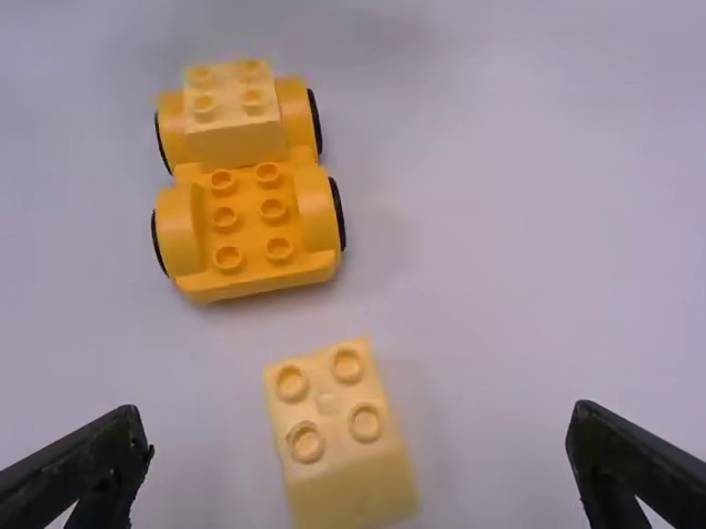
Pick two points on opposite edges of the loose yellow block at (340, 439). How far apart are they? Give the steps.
Physical size ~ 3.2 cm
Edges: (279, 455), (398, 425)
Size in the image = sqrt((398 - 279)**2 + (455 - 425)**2) = 123 px
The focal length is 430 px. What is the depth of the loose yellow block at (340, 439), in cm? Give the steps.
Depth = focal length * physical size / size in the image = 430 * 3.2 / 123 = 11.2 cm
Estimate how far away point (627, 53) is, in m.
0.23
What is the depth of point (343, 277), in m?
0.16
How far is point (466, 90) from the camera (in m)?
0.21
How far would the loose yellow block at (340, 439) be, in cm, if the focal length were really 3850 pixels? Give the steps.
Depth = focal length * physical size / size in the image = 3850 * 3.2 / 123 = 100.2 cm
